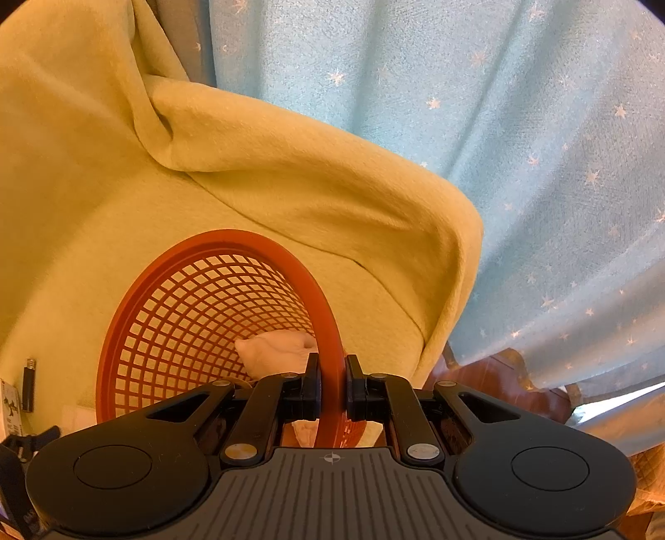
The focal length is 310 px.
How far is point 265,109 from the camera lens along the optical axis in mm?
331

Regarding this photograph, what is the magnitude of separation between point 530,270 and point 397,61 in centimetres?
38.6

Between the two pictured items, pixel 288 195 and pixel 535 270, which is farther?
pixel 535 270

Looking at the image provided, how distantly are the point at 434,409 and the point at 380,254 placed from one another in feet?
1.12

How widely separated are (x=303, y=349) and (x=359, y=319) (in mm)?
176

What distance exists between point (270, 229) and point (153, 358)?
0.946ft

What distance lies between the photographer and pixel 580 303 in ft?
1.27

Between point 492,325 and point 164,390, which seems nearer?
point 164,390

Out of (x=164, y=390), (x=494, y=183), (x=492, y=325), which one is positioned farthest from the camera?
(x=492, y=325)

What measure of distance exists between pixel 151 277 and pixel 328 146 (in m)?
0.23

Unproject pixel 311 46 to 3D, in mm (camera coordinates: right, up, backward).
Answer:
(-34, 332, -330)

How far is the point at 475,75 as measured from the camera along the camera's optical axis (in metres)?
0.29

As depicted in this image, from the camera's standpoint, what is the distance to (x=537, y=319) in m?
0.46

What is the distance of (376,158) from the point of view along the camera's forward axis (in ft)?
1.02

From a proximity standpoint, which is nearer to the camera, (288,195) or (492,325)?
(288,195)

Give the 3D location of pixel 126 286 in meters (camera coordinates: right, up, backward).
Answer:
(-0.295, 0.001, -0.364)

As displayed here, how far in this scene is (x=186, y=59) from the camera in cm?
39.6

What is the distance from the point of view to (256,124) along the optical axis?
1.073ft

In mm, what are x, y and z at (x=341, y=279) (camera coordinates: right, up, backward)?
(8, 11, -432)

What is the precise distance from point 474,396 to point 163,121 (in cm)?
55.8

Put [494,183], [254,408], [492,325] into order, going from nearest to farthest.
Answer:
1. [254,408]
2. [494,183]
3. [492,325]

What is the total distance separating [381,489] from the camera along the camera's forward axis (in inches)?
1.81

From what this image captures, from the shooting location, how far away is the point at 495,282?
54.4 centimetres
